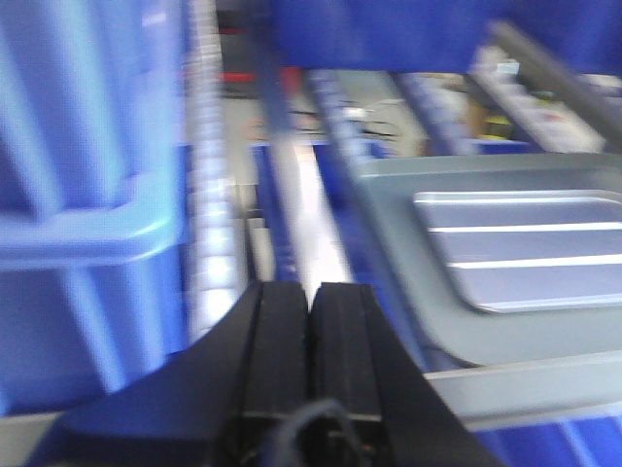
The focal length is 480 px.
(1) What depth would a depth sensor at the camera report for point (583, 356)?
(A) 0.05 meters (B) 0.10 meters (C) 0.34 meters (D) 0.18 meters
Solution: C
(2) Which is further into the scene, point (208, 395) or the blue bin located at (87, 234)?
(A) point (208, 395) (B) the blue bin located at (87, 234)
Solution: B
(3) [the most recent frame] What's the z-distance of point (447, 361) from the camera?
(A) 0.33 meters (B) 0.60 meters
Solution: A
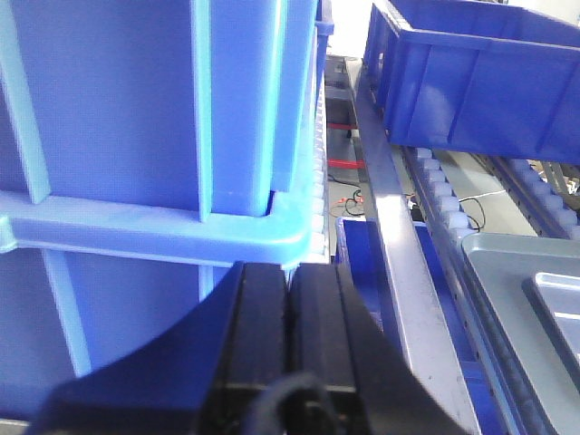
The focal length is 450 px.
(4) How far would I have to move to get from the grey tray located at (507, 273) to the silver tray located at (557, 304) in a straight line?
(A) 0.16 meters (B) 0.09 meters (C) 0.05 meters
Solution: C
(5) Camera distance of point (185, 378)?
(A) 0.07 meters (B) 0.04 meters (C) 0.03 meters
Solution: A
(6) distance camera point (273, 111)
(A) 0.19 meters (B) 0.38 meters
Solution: A
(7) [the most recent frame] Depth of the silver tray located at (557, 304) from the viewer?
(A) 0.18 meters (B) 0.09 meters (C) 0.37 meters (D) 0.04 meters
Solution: C
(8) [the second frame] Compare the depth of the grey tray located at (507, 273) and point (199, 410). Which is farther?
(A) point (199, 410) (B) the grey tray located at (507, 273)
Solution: B
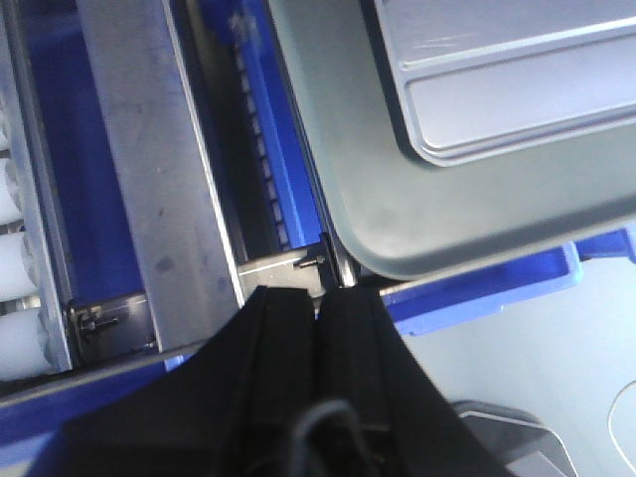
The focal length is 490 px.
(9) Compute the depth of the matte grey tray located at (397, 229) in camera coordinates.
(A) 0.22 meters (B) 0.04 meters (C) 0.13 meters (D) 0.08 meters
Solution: A
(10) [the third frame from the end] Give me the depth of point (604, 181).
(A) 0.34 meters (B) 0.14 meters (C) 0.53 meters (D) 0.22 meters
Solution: C
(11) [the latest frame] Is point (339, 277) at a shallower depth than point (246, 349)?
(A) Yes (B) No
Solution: B
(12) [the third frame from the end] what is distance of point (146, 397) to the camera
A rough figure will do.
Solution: 0.07 meters
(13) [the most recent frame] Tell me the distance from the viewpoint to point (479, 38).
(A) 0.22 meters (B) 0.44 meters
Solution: A
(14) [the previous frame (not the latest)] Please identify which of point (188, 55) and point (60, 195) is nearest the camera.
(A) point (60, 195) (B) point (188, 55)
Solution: B
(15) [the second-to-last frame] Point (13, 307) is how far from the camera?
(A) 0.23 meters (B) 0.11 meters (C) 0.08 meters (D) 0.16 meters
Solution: A
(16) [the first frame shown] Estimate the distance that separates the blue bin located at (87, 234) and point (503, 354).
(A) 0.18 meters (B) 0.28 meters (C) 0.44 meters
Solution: B
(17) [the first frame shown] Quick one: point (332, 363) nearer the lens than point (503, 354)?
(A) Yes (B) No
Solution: A
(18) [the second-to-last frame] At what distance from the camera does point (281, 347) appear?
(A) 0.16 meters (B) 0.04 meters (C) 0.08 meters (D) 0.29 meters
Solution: C
